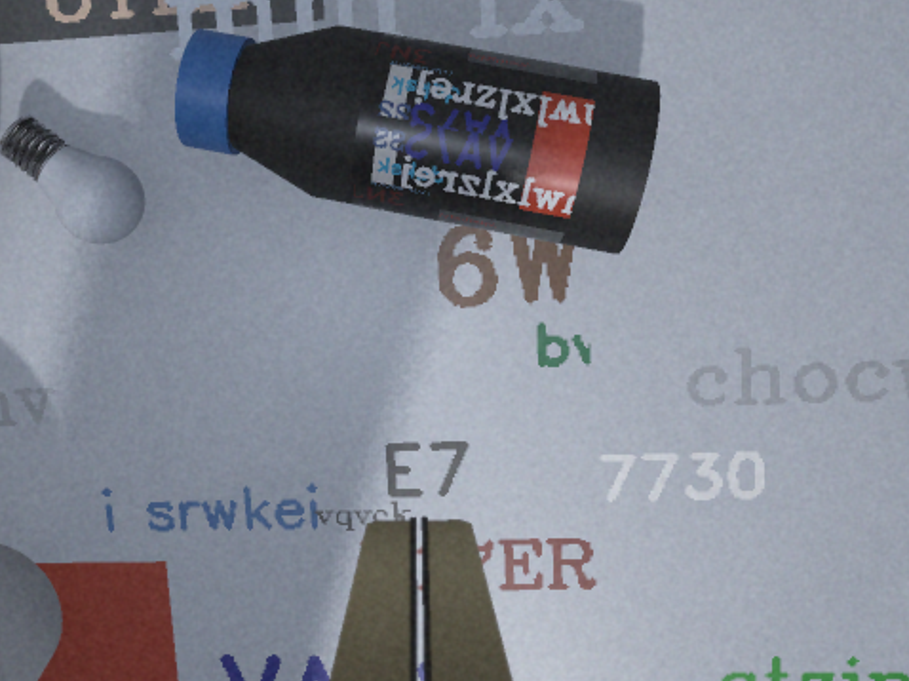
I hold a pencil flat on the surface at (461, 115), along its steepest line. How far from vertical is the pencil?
77°
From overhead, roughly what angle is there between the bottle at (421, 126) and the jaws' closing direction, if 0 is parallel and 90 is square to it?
11°
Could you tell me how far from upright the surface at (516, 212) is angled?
45°
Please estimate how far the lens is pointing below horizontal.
79°
